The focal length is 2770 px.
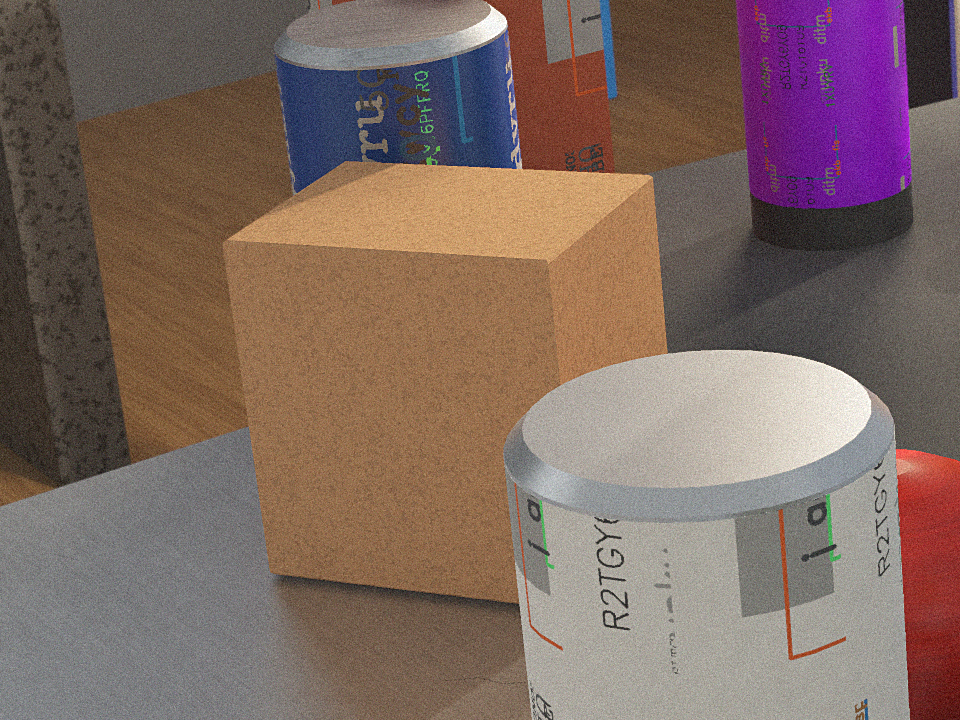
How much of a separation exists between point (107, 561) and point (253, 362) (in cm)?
8.3

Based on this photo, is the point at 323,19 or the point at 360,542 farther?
the point at 323,19

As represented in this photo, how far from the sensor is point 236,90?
14.425ft

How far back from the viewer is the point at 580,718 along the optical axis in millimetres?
518

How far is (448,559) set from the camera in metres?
0.705

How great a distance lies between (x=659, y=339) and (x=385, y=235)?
8.3cm

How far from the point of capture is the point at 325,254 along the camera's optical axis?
27.01 inches

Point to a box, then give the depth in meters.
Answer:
(426, 355), 0.684 meters

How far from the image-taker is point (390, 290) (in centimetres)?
68.2

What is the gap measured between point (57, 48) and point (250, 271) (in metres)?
2.179

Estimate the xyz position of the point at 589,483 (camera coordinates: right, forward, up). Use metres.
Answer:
(0.020, 0.500, -0.022)

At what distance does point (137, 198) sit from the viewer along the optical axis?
391.4 cm

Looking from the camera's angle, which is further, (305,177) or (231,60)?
(231,60)

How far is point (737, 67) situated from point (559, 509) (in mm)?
3770

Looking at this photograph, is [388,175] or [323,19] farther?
[323,19]

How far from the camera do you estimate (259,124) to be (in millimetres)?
4202

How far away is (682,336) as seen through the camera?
863 mm

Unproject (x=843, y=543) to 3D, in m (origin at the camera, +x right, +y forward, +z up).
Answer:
(0.066, 0.501, -0.033)
